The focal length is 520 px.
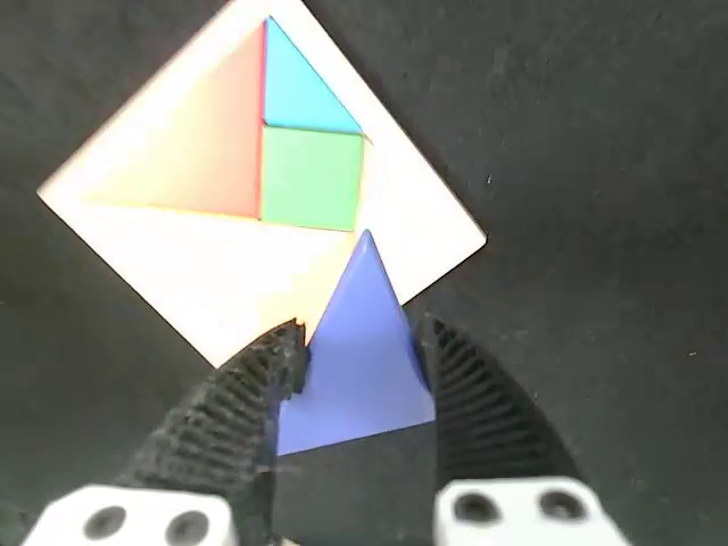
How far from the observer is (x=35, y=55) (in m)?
0.18

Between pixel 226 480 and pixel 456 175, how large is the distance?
14.6 centimetres

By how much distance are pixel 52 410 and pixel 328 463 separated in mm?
130

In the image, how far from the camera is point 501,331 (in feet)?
0.73

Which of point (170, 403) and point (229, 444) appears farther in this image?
point (170, 403)

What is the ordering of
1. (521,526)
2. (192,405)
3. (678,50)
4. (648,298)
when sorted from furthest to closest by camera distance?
(648,298) → (678,50) → (192,405) → (521,526)

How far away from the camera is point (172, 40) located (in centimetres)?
18.1

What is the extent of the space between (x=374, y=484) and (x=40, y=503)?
0.17 meters

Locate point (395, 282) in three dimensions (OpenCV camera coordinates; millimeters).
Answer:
(16, 7, 214)

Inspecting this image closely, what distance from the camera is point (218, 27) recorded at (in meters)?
0.18

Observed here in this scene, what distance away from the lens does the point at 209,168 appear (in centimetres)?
19.7

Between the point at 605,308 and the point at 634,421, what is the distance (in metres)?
0.06

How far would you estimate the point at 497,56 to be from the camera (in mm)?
182

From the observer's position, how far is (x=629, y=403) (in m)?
0.23

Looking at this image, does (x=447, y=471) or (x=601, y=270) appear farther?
(x=601, y=270)

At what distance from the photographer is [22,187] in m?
0.20

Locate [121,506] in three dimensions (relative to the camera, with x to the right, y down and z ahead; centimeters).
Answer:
(-3.4, 3.5, 7.6)

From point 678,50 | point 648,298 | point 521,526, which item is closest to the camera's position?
point 521,526

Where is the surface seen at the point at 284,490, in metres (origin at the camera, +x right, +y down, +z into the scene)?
(-0.036, 0.112, 0.256)

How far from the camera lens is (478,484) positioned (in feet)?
0.27

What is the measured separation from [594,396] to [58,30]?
25.9 cm

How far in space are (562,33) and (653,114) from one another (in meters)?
0.05

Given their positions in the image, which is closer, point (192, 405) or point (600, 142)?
point (192, 405)
